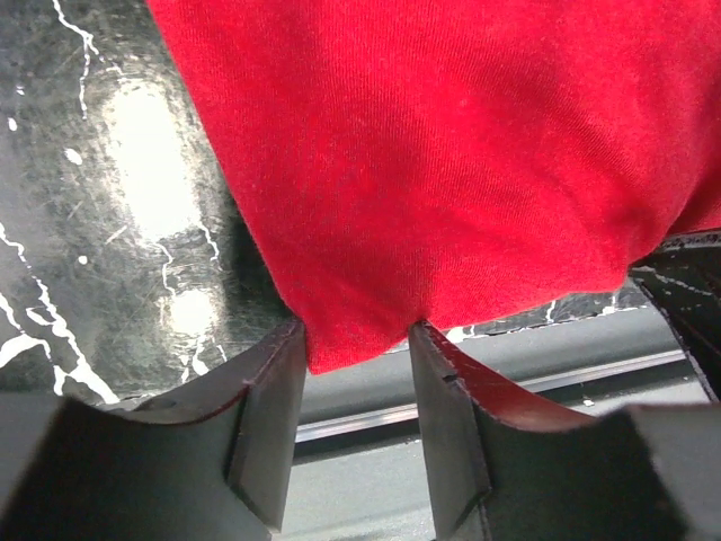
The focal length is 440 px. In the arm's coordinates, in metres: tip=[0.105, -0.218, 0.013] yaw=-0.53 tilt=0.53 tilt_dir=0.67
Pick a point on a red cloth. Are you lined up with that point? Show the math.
Red cloth: pixel (452, 162)
Where the gripper would land: (356, 331)
Offset right in the image ≈ 0.024 m
Offset up in the image ≈ 0.057 m
Image right, in the arm's axes = (cos(yaw), sin(yaw)) = (cos(-0.53), sin(-0.53)) = (0.863, -0.506)
Image up, in the arm's axes = (-sin(yaw), cos(yaw)) = (0.506, 0.863)
Move = offset right × image right + offset up × image up = 0.024 × (0.863, -0.506) + 0.057 × (0.506, 0.863) = (0.050, 0.037) m
New position = tip + move = (0.105, -0.218) + (0.050, 0.037) = (0.155, -0.181) m
Distance to move = √(0.050² + 0.037²) = 0.062 m
Lined up (within 0.02 m)? 0.062 ≥ 0.02, so no
